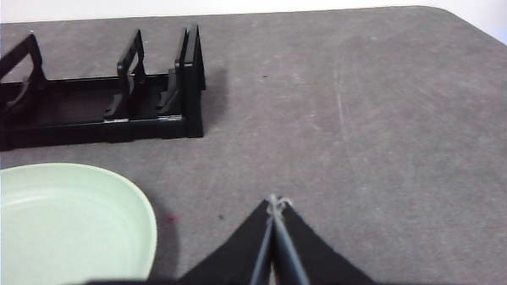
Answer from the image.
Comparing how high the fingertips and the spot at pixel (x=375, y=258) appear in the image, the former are higher.
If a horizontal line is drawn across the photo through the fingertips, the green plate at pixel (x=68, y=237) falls below it.
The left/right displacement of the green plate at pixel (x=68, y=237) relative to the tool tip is 0.149 meters to the left.
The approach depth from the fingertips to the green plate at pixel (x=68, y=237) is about 0.115 meters.
